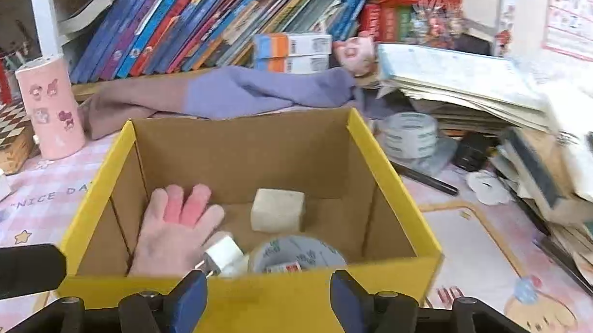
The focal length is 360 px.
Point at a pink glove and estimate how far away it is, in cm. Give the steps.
Position in the image: (177, 228)
Edges: (142, 223), (208, 240)
Size in the image = sqrt((208 - 142)^2 + (240 - 223)^2) = 68 px
Actual size: about 7.3 cm
Distance from the camera = focal length * actual size / size in the image = 360 * 7.3 / 68 = 38.6 cm
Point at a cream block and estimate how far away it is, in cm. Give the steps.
Position in the image: (277, 210)
Edges: (251, 210), (303, 214)
Size in the image = sqrt((303 - 251)^2 + (214 - 210)^2) = 52 px
Actual size: about 5.4 cm
Distance from the camera = focal length * actual size / size in the image = 360 * 5.4 / 52 = 37.4 cm
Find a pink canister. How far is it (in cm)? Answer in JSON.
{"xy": [53, 107], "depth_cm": 48.5}
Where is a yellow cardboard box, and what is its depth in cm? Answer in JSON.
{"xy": [259, 306], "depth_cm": 20.5}
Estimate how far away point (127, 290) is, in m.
0.190
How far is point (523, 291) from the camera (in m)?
0.298
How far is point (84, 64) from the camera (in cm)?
68.9
